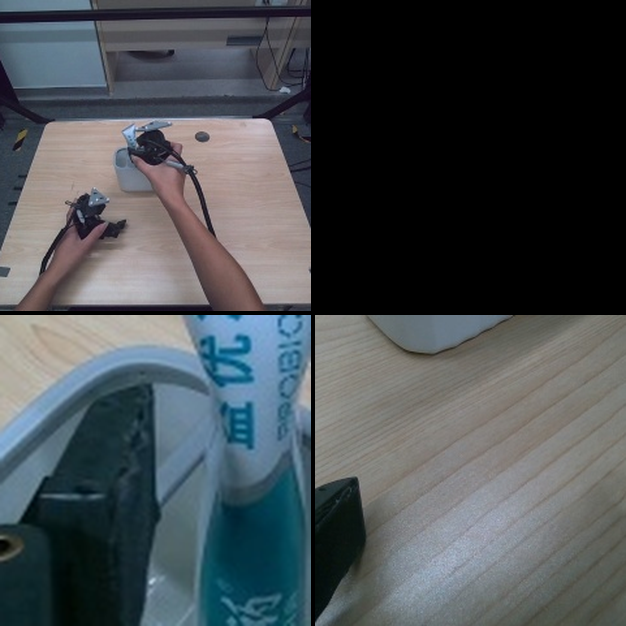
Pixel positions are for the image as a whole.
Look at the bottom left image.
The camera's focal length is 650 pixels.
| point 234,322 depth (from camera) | 7.6 cm. |
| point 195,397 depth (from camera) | 15.7 cm. |
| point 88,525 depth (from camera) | 7.3 cm. |
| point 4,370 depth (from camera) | 31.3 cm. |
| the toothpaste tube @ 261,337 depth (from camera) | 7.7 cm. |
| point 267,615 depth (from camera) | 10.8 cm. |
